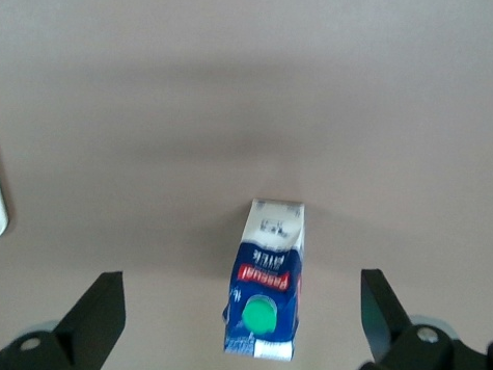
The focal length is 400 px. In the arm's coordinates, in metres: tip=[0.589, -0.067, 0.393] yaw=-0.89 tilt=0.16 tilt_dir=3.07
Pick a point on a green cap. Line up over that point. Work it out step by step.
Green cap: at (258, 315)
Where the gripper would land: (289, 108)
Error right in the image ≈ -0.021 m
Error up in the image ≈ -0.177 m
Image right, in the arm's axes = (cos(yaw), sin(yaw)) = (cos(-0.89), sin(-0.89)) = (0.629, -0.777)
Image up, in the arm's axes = (-sin(yaw), cos(yaw)) = (0.777, 0.629)
Move = error right · image right + error up · image up = -0.021 · (0.629, -0.777) + (-0.177) · (0.777, 0.629) = (-0.151, -0.095) m
New position = tip + move = (0.589, -0.067) + (-0.151, -0.095) = (0.438, -0.162) m
Length of the move = √((-0.151)² + (-0.095)²) = 0.178 m
Lined up to begin with (within 0.02 m)? 0.178 ≥ 0.02, so no
